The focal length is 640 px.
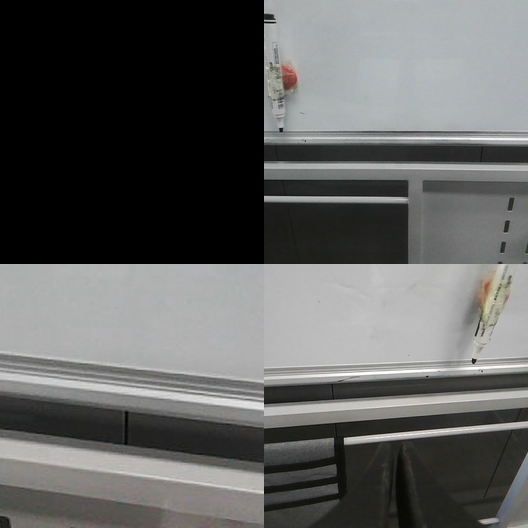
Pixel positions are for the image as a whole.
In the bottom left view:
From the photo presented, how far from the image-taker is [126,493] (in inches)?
12.38

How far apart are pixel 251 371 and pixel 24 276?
0.10 metres

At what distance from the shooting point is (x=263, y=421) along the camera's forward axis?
0.910 feet

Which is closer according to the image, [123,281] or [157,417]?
[123,281]

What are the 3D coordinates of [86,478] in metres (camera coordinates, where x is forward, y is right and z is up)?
(0.313, -0.022, -0.041)

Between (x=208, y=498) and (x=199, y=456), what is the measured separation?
2.0 centimetres

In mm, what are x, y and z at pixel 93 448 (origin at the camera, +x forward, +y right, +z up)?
(307, -19, -26)

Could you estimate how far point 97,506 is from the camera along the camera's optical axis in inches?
13.37

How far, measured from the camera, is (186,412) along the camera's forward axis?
0.28 metres

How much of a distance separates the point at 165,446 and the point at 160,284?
0.09 meters

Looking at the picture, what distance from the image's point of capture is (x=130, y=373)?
0.916 feet

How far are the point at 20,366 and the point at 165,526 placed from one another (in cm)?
12.0

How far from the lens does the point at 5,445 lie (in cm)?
31.0

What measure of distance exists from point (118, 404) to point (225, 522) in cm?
9.3

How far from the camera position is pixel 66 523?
1.150ft

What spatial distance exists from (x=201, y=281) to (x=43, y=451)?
11.6 cm

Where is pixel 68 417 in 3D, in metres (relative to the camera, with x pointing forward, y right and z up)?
(0.303, -0.030, -0.010)

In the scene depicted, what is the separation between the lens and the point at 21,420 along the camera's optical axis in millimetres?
310

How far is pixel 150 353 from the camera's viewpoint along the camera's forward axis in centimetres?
27.2
